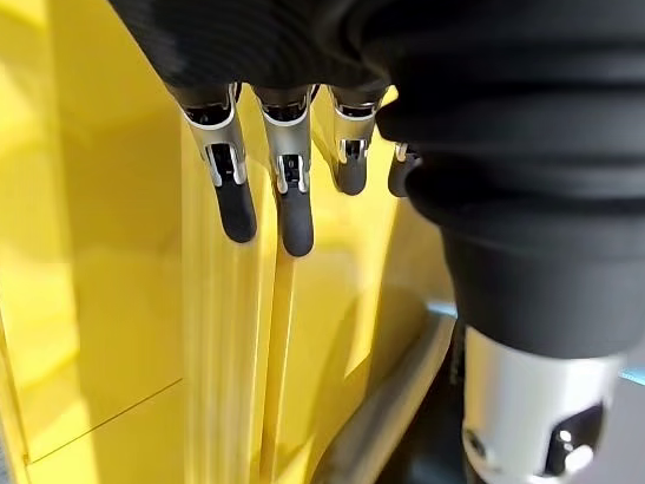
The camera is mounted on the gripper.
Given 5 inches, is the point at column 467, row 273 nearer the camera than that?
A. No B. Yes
B

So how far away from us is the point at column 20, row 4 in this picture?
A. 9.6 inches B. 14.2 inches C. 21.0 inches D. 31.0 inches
B

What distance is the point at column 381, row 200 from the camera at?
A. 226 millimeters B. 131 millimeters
A

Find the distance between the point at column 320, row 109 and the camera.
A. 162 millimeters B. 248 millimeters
A

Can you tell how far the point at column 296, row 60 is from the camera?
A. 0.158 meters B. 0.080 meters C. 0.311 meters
B

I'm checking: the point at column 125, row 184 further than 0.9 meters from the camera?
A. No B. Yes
A

